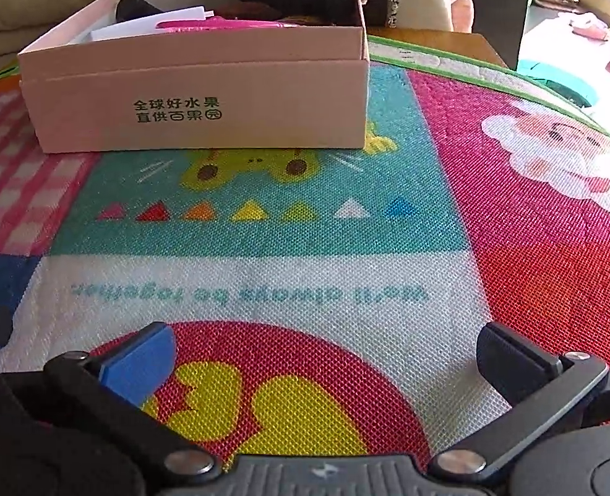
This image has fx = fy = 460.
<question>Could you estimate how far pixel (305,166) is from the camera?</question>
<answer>23.4 cm.</answer>
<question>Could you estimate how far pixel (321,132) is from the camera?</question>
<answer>23.5 cm.</answer>
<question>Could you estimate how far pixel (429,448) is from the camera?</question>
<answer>12.6 cm.</answer>
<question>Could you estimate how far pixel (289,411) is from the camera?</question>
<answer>13.9 cm.</answer>
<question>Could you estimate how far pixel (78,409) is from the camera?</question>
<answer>7.2 cm.</answer>
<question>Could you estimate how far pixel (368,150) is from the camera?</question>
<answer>24.2 cm.</answer>
